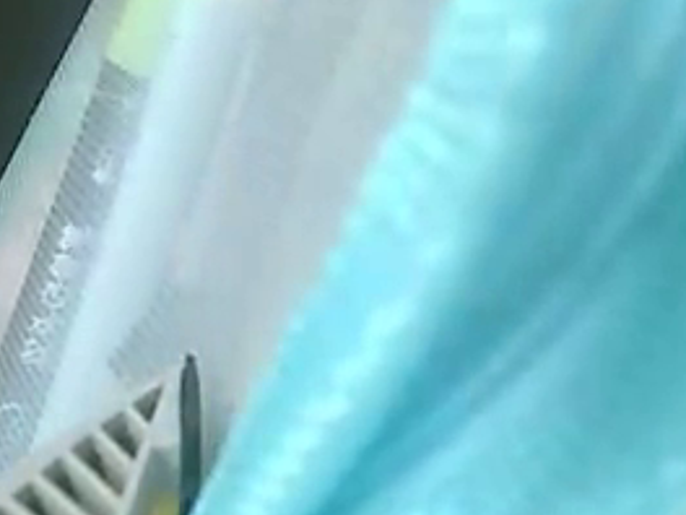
How far away does point (679,219) sit from the point where this was shot (millimeters)?

88 millimetres

Point (16,131) — depth (millimeters)?

299 millimetres

Is point (375,511) less than 40 millimetres away from where the picture was taken?

no

How far off is point (520,196) from whoever took this picture (millimeters)?

84 millimetres

How far is point (375,511) located from point (598,508) (millimeters)?

16 millimetres

How far are point (422,185) and point (679,219) from each other (millimeters)?

20 millimetres

Distance, point (16,131) to point (682,292) (millimeters)?

240 millimetres

